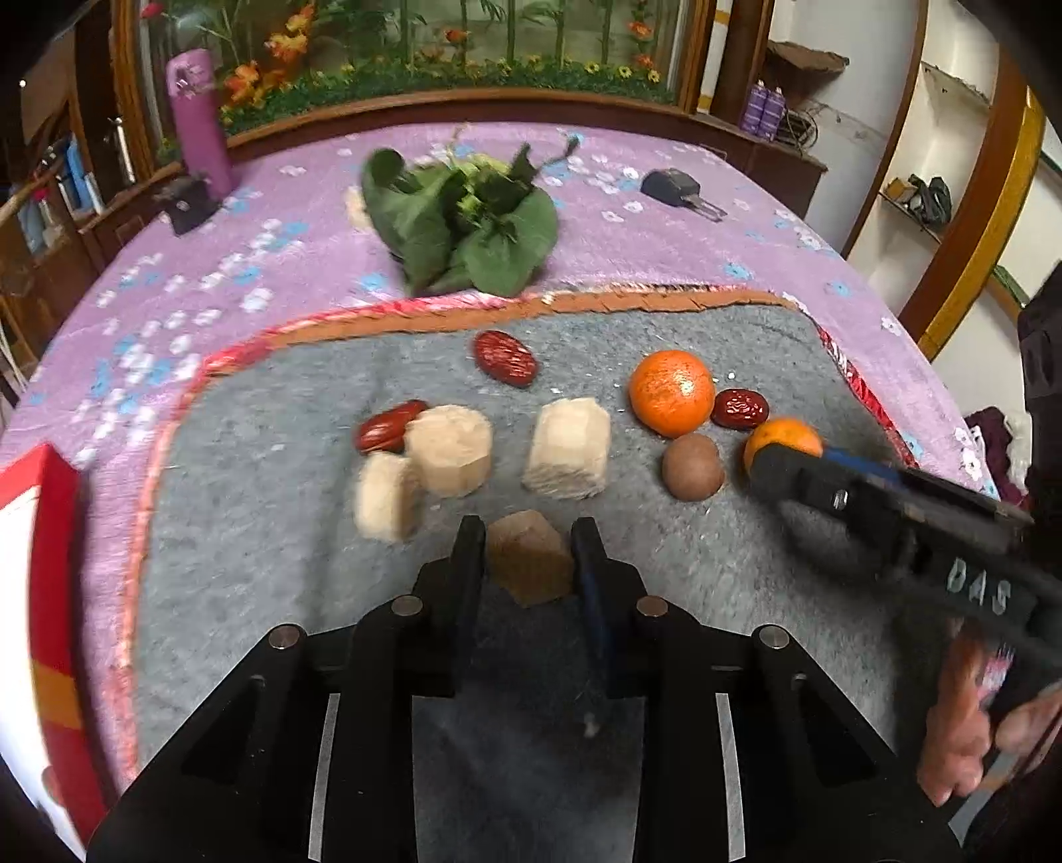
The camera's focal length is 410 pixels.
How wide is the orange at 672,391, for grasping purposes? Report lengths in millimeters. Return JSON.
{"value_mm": 34}
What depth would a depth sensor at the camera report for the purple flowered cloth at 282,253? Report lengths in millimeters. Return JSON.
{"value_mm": 254}
